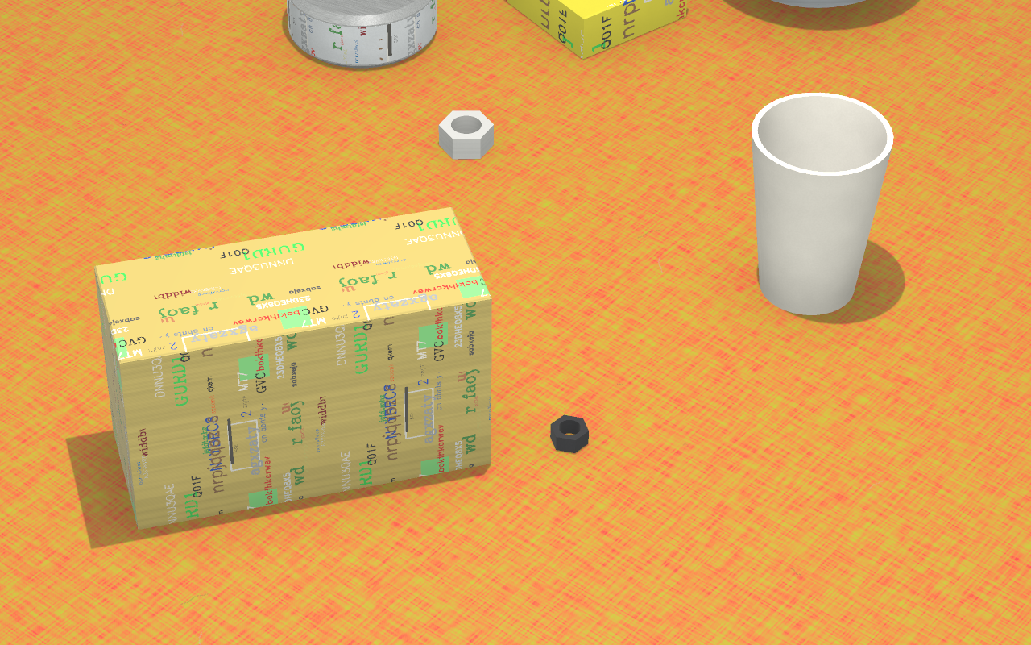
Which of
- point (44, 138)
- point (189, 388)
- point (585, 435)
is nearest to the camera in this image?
point (189, 388)

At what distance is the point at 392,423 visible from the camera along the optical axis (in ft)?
4.001

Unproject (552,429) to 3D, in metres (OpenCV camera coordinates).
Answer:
(0.017, 0.050, 1.262)

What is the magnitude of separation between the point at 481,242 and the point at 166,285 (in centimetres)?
23.6

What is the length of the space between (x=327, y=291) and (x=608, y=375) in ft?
0.576

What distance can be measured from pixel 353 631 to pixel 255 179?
1.096 ft

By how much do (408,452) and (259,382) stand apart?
0.291 ft

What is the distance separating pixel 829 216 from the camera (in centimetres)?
129.0

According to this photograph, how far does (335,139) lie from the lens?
4.754 ft

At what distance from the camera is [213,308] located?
3.873 feet

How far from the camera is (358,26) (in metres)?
1.478

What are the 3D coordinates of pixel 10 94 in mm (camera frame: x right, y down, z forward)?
(-278, -126, 1478)

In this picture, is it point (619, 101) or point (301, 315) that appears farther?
point (619, 101)

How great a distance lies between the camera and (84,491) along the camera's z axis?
123.7cm

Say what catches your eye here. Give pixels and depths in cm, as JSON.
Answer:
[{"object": "cup", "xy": [815, 205], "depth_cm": 128.6}]

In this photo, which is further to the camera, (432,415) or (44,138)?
(44,138)

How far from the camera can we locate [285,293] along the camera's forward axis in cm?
118.9

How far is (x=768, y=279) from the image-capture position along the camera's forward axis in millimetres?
1338
